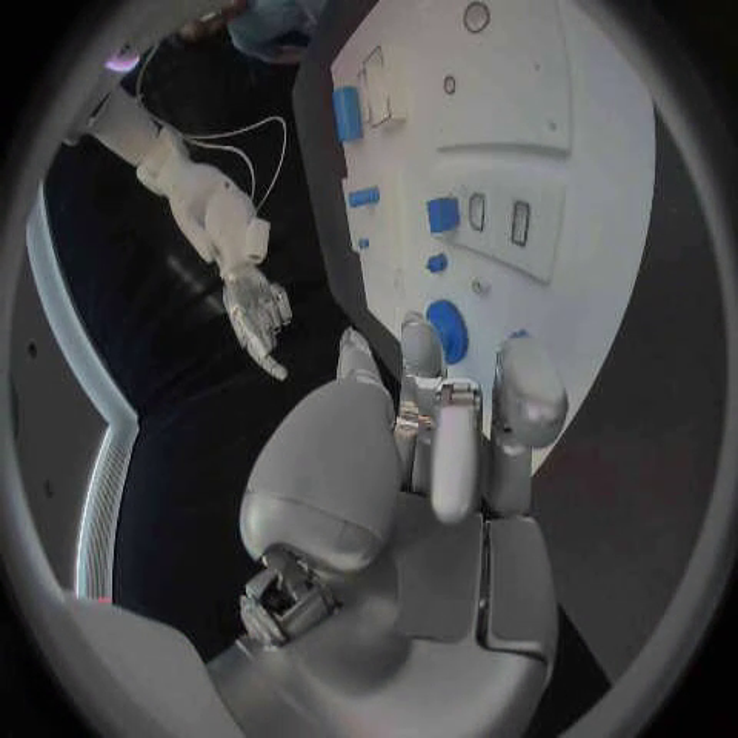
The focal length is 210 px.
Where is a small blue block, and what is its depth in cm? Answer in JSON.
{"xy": [445, 216], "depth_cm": 14.1}
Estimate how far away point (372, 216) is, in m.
0.269
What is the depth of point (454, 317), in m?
0.190
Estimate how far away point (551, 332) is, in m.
0.111
